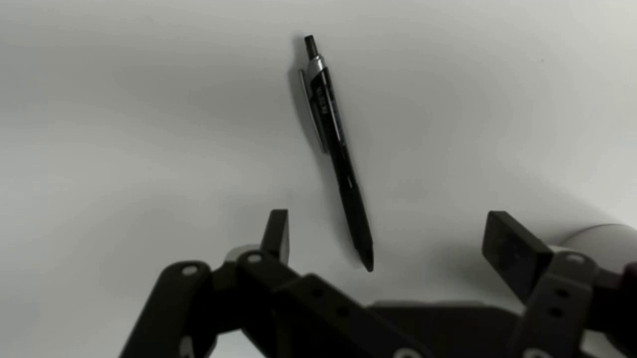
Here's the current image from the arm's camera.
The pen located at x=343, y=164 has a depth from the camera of 8.0 inches.
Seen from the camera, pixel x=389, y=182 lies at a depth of 8.4 inches.
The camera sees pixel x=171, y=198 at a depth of 8.6 inches.
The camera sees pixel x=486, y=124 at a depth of 7.9 inches.
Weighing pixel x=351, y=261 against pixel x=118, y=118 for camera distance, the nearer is pixel x=118, y=118.
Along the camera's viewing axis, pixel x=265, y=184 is 8.4 inches out.
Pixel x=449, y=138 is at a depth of 8.0 inches.
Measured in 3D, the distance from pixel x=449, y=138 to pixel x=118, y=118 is 7.2 inches.
